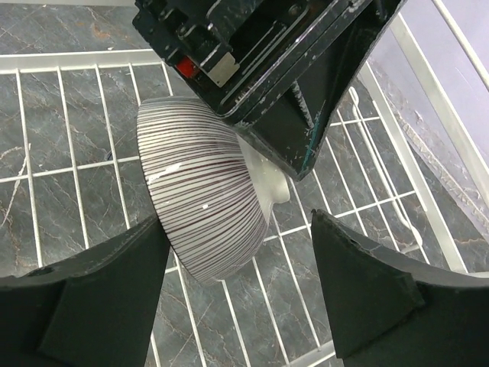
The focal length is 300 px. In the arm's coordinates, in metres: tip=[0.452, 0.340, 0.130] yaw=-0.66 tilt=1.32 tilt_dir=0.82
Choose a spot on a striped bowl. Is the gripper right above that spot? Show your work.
Striped bowl: pixel (215, 189)
Spot straight below the gripper: (240, 218)
Error right in the image: about -0.019 m
Error up in the image: about 0.004 m
Image right, in the arm's axes = (cos(yaw), sin(yaw)) = (cos(-0.66), sin(-0.66)) = (0.790, -0.613)
Image up, in the arm's axes = (-sin(yaw), cos(yaw)) = (0.613, 0.790)
Move = error right * image right + error up * image up = -0.019 * (0.790, -0.613) + 0.004 * (0.613, 0.790) = (-0.013, 0.015) m
New position = tip + move = (0.452, 0.340) + (-0.013, 0.015) = (0.439, 0.355) m
Length of the move = sqrt((-0.013)^2 + 0.015^2) = 0.01985 m
Lined up (within 0.02 m)? 0.01985 < 0.02, so yes
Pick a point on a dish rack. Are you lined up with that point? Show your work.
Dish rack: pixel (284, 330)
Spot straight below the gripper: (240, 218)
Error right in the image: about 0.079 m
Error up in the image: about -0.056 m
Image right, in the arm's axes = (cos(yaw), sin(yaw)) = (cos(-0.66), sin(-0.66)) = (0.790, -0.613)
Image up, in the arm's axes = (-sin(yaw), cos(yaw)) = (0.613, 0.790)
Move = error right * image right + error up * image up = 0.079 * (0.790, -0.613) + (-0.056) * (0.613, 0.790) = (0.028, -0.093) m
New position = tip + move = (0.452, 0.340) + (0.028, -0.093) = (0.480, 0.247) m
Length of the move = sqrt(0.028^2 + (-0.093)^2) = 0.097 m
Lined up (within 0.02 m)? 0.097 >= 0.02, so no
